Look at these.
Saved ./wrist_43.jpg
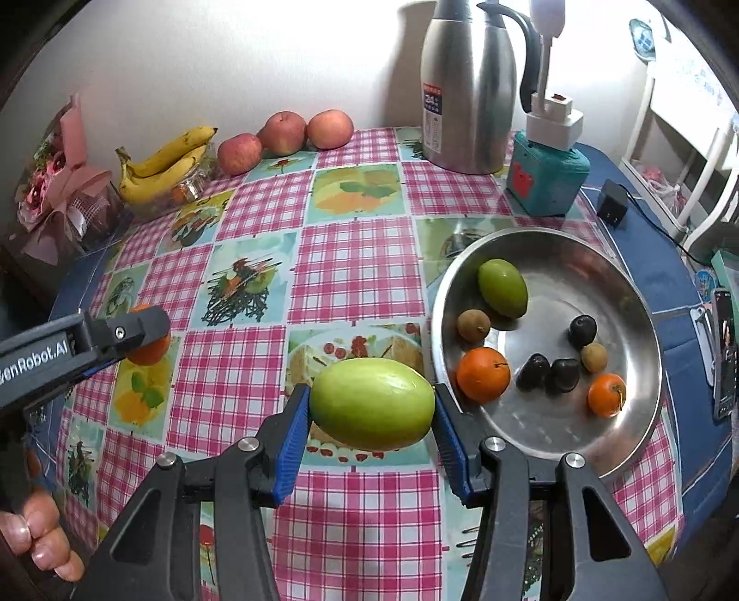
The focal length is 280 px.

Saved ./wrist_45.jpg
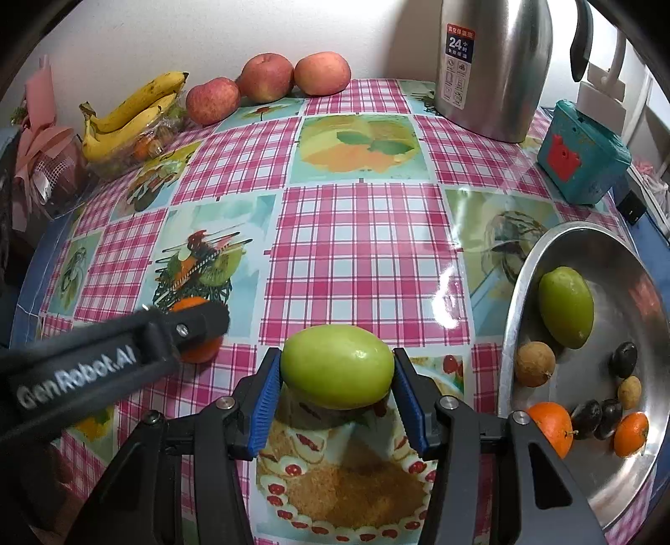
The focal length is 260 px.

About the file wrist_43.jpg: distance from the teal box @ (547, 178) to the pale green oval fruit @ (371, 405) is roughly 29 centimetres
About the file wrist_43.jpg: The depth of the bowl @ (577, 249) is 22 centimetres.
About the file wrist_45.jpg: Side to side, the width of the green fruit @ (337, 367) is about 5 centimetres.
